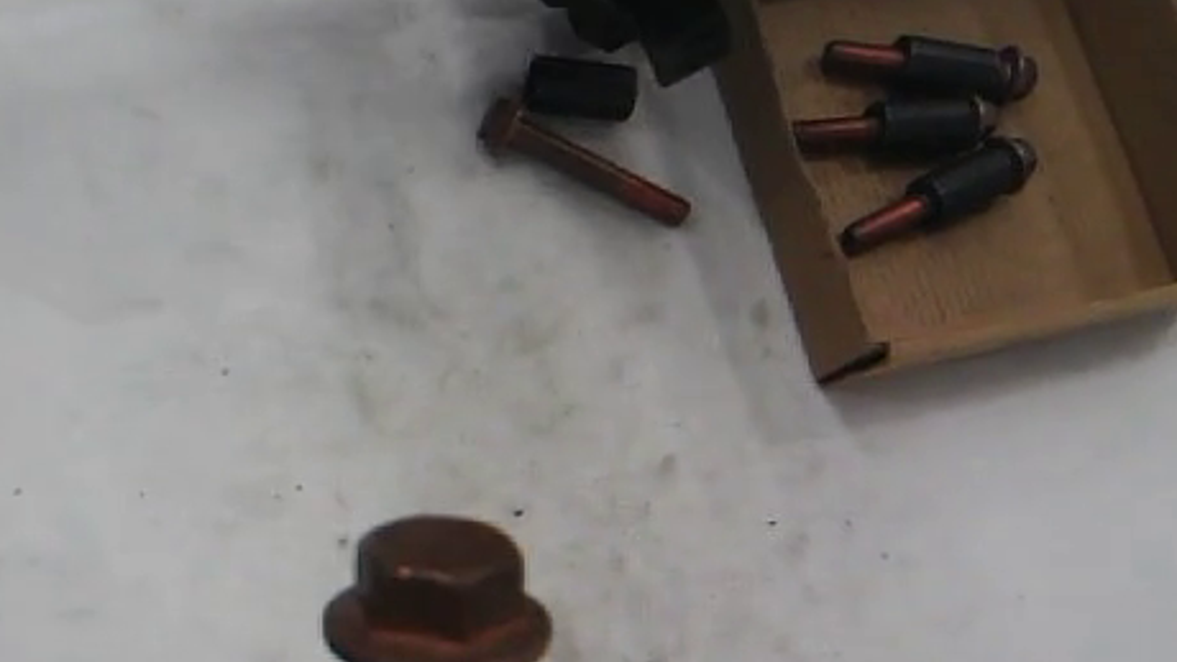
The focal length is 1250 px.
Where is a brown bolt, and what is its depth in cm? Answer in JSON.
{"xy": [513, 129], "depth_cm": 39.7}
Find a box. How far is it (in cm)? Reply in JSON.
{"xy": [1132, 221], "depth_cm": 45.0}
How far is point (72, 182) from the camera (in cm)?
38.0
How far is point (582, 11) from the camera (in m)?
0.384
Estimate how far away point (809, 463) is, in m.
0.407
